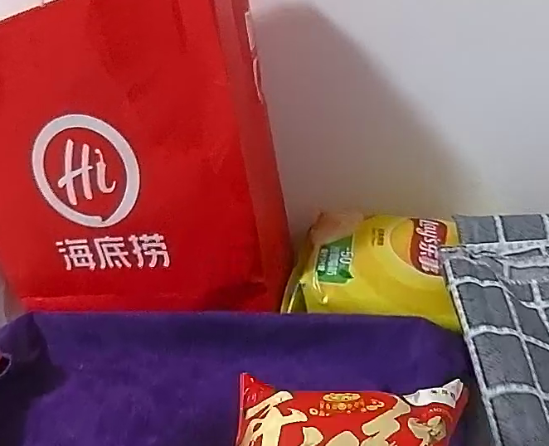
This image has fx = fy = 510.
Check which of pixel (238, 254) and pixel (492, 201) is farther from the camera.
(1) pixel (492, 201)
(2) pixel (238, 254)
1
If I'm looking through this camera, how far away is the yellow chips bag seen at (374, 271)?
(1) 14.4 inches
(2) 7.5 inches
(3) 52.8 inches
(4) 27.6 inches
1
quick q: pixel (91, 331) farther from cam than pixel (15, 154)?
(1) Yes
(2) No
1
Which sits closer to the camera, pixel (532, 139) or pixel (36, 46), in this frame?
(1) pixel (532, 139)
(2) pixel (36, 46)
2
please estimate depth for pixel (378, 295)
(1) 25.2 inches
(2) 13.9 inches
2
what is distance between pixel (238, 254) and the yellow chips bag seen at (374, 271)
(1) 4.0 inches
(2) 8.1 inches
1
